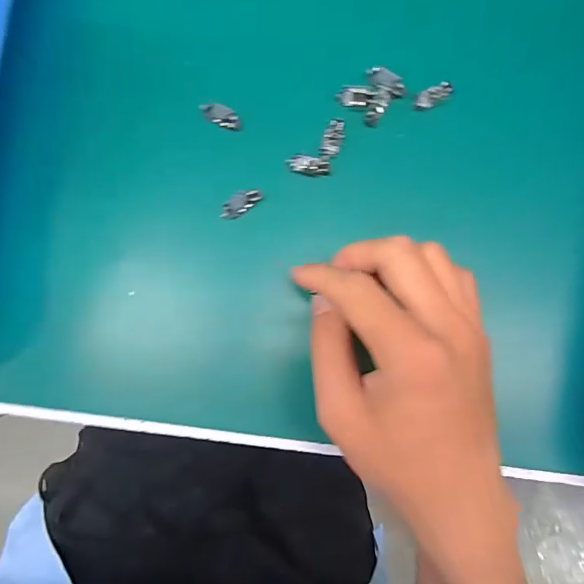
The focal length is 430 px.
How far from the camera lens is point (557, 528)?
63.4 centimetres

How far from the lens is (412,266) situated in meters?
0.202

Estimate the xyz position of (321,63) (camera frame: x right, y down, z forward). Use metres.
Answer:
(0.024, -0.187, 0.358)

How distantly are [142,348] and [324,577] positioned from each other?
10.09 inches

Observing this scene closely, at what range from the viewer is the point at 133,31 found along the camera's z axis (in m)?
0.311

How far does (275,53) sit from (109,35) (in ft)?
0.411

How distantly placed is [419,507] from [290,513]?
242mm

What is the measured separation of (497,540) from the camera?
0.210m

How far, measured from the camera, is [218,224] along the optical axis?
1.332 ft

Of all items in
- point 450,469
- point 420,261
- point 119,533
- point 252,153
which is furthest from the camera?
point 252,153

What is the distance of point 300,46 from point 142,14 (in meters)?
0.120

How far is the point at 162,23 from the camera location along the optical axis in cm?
31.7

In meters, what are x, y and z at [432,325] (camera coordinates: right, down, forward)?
(0.059, 0.015, 0.184)

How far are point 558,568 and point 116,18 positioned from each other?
84.8 centimetres

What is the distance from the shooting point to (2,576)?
353 millimetres

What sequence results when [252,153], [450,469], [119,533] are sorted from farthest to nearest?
[252,153]
[119,533]
[450,469]

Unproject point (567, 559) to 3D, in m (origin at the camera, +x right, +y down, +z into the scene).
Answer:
(0.395, 0.385, 0.621)

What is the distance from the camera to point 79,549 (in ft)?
1.095

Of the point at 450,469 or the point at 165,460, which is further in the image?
the point at 165,460

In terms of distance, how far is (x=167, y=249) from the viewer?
39.6cm

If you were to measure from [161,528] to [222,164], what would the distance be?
31.0 cm

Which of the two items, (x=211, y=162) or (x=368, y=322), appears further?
(x=211, y=162)

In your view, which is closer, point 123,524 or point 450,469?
point 450,469
